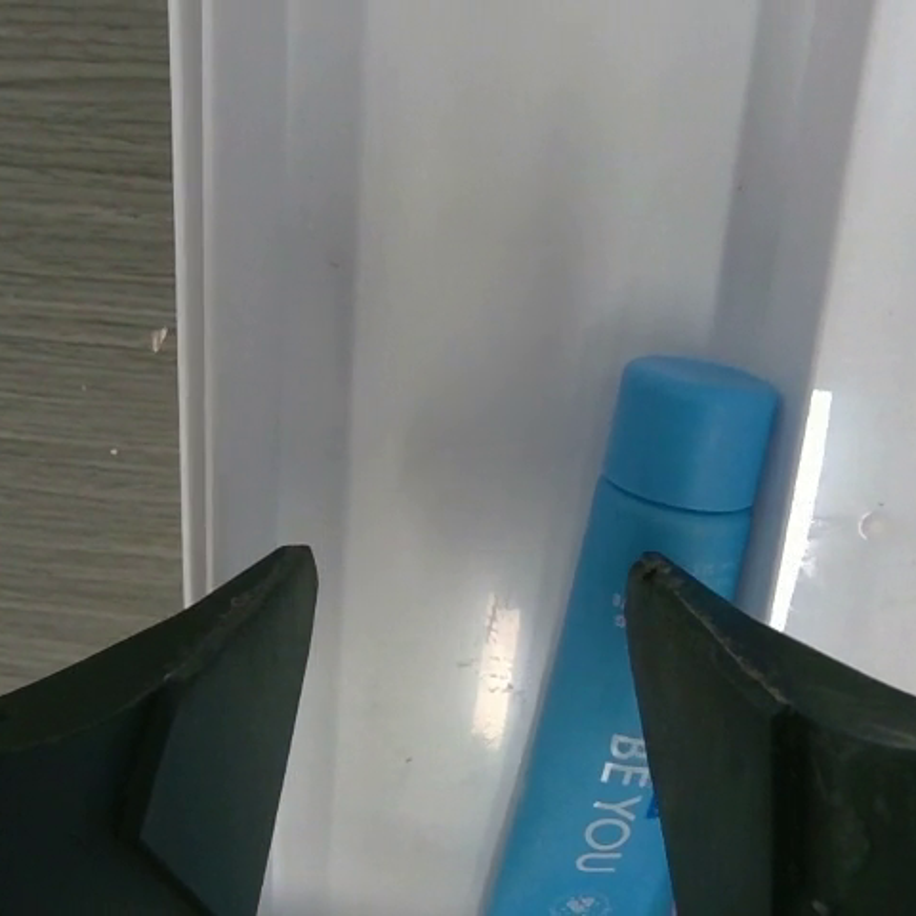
[request] Please say whether the blue tube seen at (582,853) lies to the right of the robot's hand. True or false?
[reply] true
